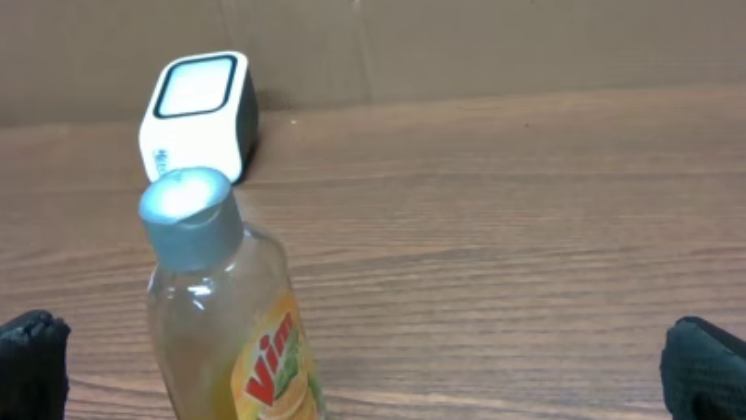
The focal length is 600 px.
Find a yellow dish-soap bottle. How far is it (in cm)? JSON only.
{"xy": [238, 367], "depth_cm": 21.5}
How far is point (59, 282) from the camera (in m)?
0.445
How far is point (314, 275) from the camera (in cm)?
40.8
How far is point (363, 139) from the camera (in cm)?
58.6
